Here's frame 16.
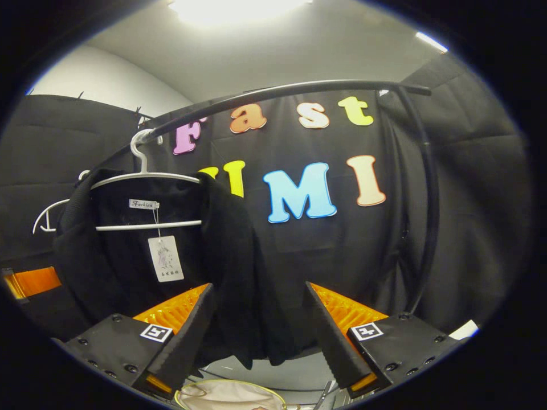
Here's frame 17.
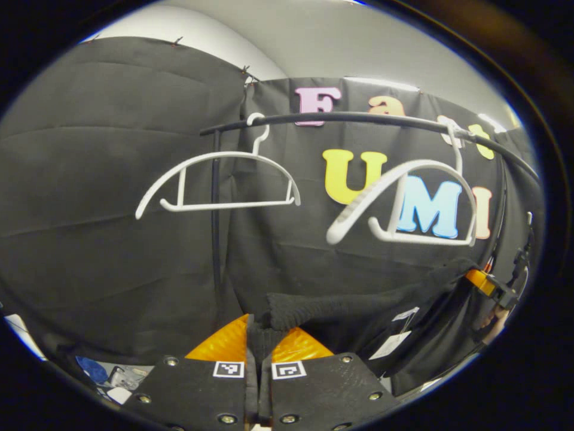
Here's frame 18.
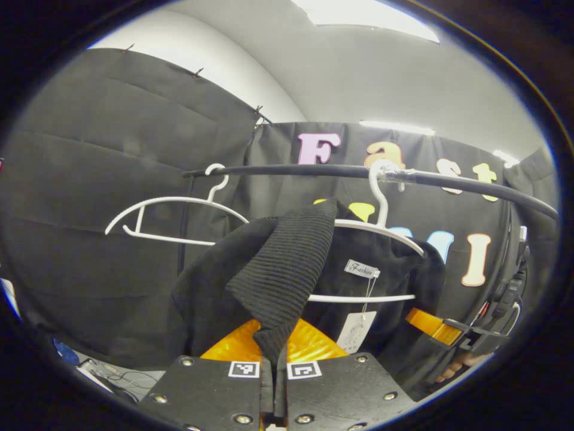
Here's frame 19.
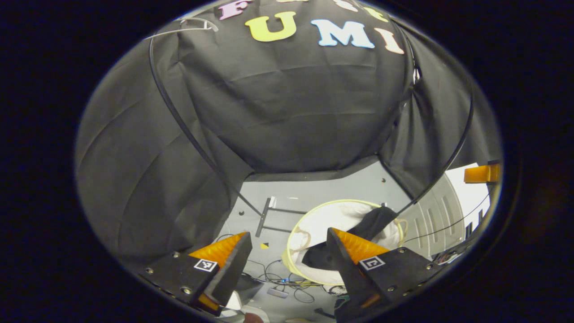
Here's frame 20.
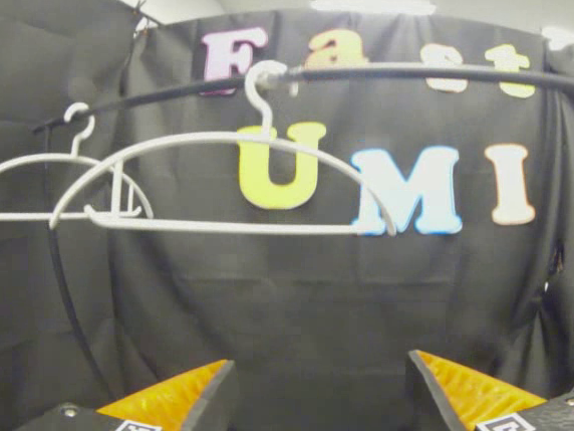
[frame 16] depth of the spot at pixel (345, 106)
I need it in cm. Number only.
96
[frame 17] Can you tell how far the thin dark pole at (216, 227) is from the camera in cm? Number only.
43
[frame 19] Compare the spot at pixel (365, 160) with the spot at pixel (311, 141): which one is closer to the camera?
spot at pixel (311, 141)
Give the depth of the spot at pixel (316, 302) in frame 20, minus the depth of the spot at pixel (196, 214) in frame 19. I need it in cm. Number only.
29
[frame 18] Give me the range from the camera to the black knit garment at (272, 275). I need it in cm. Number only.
10
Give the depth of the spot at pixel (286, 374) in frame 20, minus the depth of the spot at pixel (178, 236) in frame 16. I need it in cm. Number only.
76
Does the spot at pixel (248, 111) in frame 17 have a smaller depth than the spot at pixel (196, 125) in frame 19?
No.
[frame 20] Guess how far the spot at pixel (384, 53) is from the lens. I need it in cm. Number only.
101
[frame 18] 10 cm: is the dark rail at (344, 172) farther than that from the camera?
Yes.
